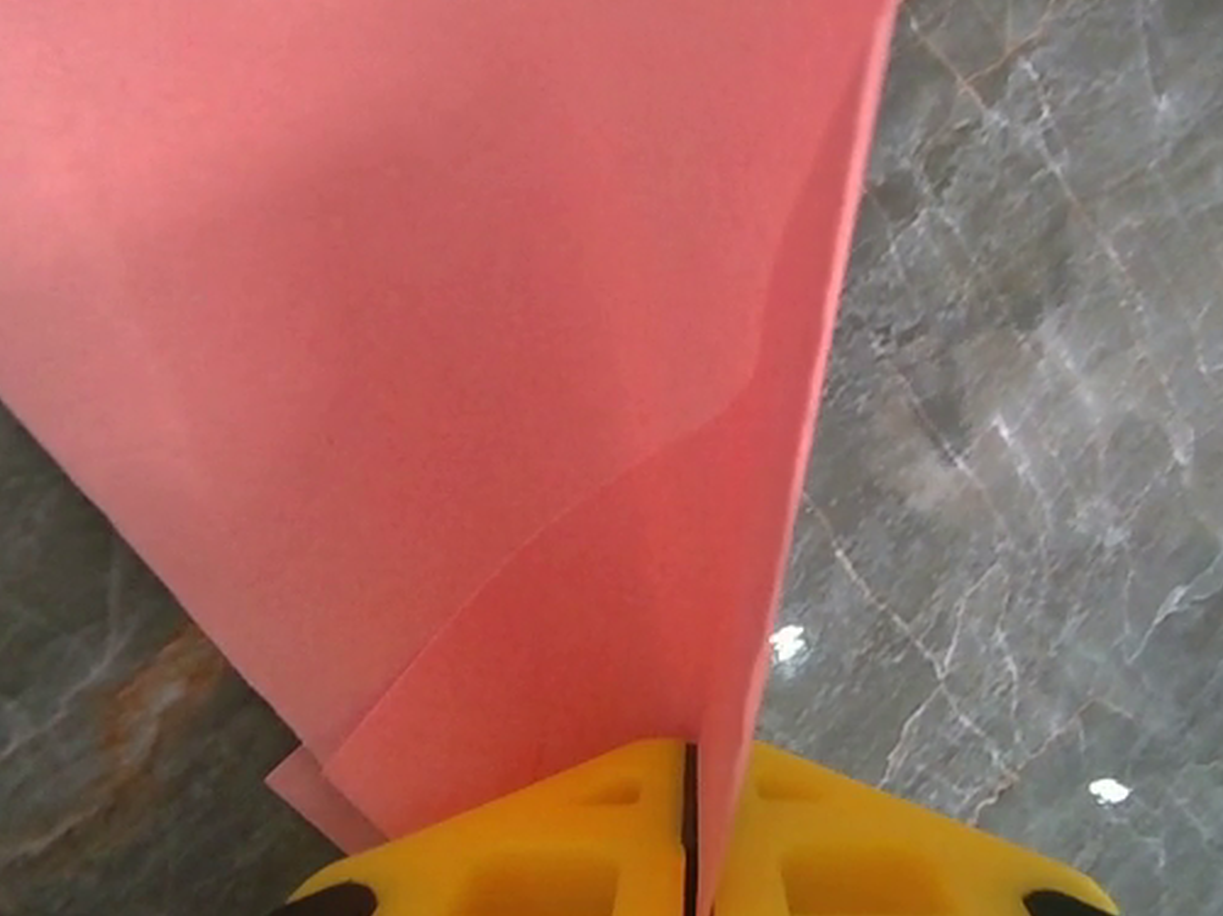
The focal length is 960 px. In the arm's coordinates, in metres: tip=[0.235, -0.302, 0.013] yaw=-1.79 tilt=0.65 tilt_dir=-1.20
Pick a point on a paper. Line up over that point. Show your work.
Paper: at (384, 194)
Going straight down, the gripper lands at: (681, 773)
Gap right in the image ≈ -0.027 m
Gap up in the image ≈ 0.056 m
Image right, in the arm's axes = (cos(yaw), sin(yaw)) = (cos(-1.79), sin(-1.79)) = (-0.217, -0.976)
Image up, in the arm's axes = (-sin(yaw), cos(yaw)) = (0.976, -0.217)
Move = gap right × image right + gap up × image up = -0.027 × (-0.217, -0.976) + 0.056 × (0.976, -0.217) = (0.061, 0.014) m
Target = tip + move = (0.235, -0.302) + (0.061, 0.014) = (0.296, -0.288) m
Distance to move = √(0.061² + 0.014²) = 0.063 m
Lined up before moving (within 0.02 m)? 0.063 ≥ 0.02, so no
